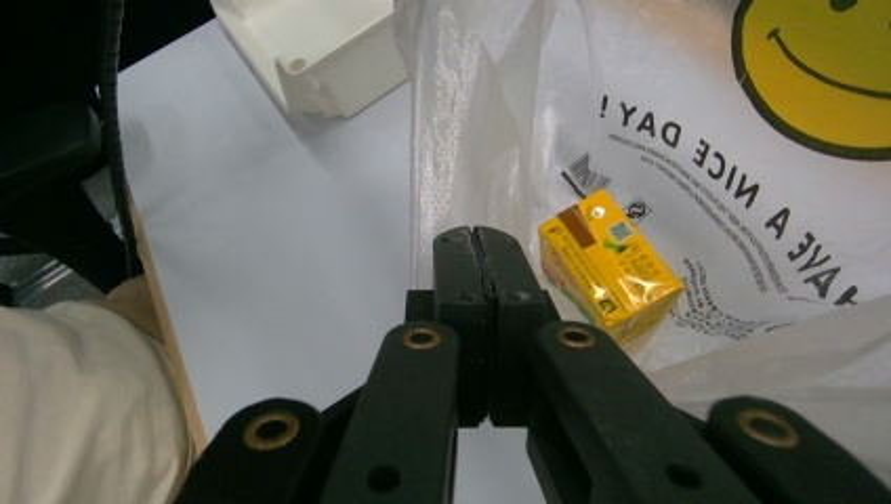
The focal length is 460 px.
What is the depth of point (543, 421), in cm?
7.4
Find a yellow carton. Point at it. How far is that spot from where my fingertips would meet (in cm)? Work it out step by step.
Where the fingertips would meet: at (480, 278), depth: about 11.2 cm
Yellow carton: at (608, 269), depth: about 21.2 cm
Forward = object depth - fingertip depth = 21.2 - 11.2 = 10.0 cm
Right of the fingertips: about 6.7 cm
Down from the fingertips: about 0.2 cm
Distance = sqrt(forward^2 + right^2 + down^2) = sqrt(10.0^2 + 6.7^2 + 0.2^2) = 12.0 cm
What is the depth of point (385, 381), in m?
0.06
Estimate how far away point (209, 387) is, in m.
0.35
